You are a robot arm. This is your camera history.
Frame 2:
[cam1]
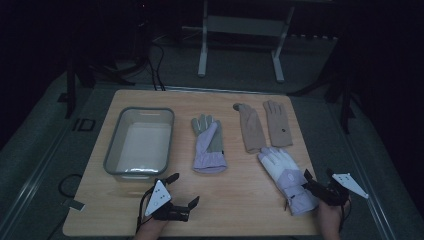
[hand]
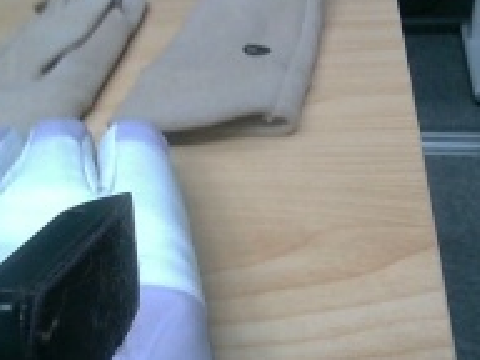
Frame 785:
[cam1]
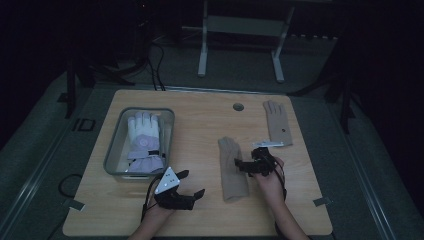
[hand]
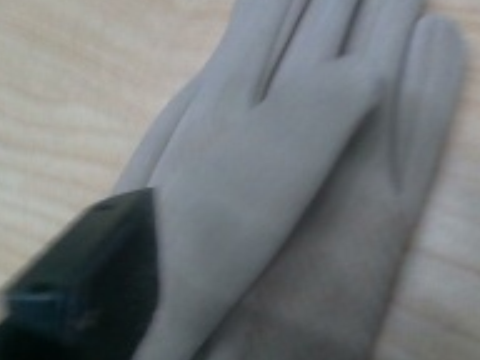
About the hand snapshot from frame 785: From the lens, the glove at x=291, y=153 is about 12.7 cm away.
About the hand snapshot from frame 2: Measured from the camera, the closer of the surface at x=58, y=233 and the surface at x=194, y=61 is the surface at x=58, y=233.
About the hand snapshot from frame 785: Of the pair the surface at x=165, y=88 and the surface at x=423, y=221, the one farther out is the surface at x=165, y=88.
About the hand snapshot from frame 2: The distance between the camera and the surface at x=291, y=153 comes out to 23.1 cm.
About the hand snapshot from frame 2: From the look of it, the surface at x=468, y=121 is 133.8 cm from the camera.
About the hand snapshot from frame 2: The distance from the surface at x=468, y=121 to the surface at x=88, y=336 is 140.9 cm.
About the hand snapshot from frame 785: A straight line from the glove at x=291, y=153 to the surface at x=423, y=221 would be 4.0 cm long.
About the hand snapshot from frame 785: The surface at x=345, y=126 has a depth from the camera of 12.7 cm.
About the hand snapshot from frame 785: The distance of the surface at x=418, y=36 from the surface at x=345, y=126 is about 4.6 cm.
